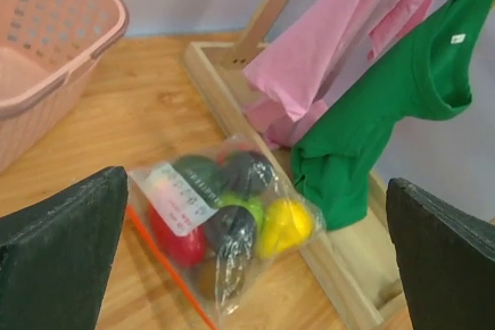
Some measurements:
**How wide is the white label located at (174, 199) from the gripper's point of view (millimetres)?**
roughly 49 mm

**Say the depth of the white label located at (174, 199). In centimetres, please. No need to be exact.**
The white label located at (174, 199) sits about 56 cm away.

